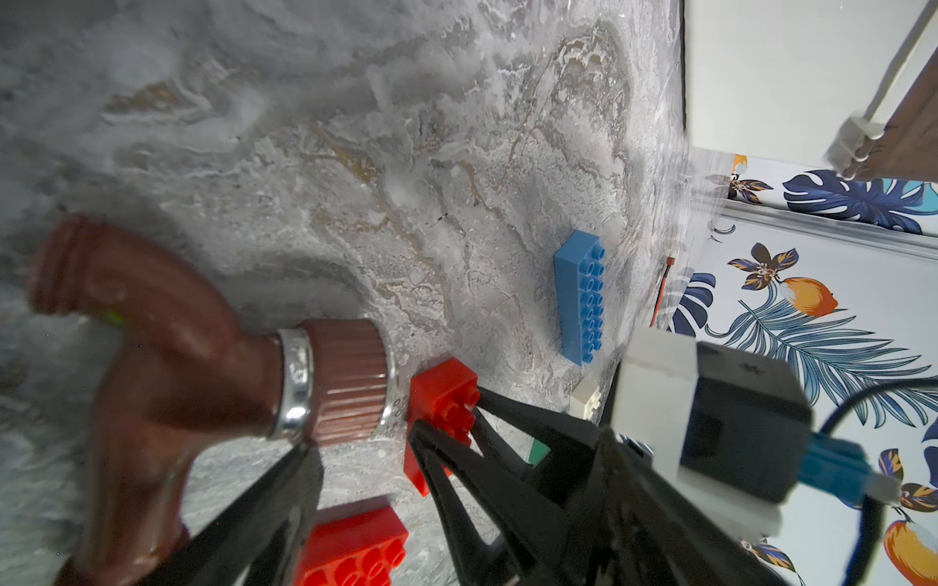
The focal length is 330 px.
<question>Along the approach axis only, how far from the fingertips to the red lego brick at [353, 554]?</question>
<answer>2.0 centimeters</answer>
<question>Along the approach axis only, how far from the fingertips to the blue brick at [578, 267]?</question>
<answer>14.3 centimeters</answer>
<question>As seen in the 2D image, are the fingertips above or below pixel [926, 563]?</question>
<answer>above</answer>
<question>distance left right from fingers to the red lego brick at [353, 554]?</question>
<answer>left 5.1 centimeters</answer>
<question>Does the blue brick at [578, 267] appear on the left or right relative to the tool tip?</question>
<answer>right</answer>
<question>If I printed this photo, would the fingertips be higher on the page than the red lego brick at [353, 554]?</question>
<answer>yes</answer>
